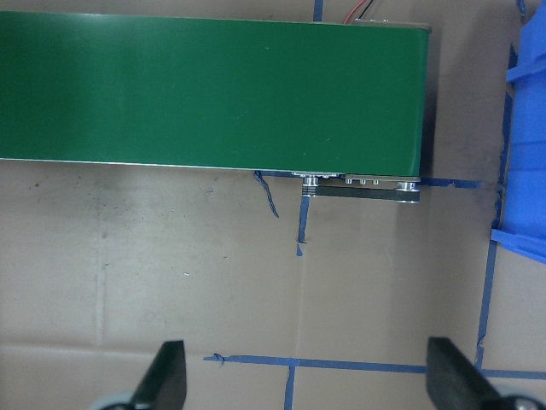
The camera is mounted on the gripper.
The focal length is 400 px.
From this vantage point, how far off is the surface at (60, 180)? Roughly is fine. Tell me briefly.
Depth: 48 cm.

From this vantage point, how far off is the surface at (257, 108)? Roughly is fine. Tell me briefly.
Depth: 41 cm.

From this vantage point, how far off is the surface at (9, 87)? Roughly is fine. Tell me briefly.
Depth: 41 cm.

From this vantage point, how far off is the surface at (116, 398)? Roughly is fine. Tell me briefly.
Depth: 51 cm.

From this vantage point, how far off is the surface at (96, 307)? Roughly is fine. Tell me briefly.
Depth: 50 cm.

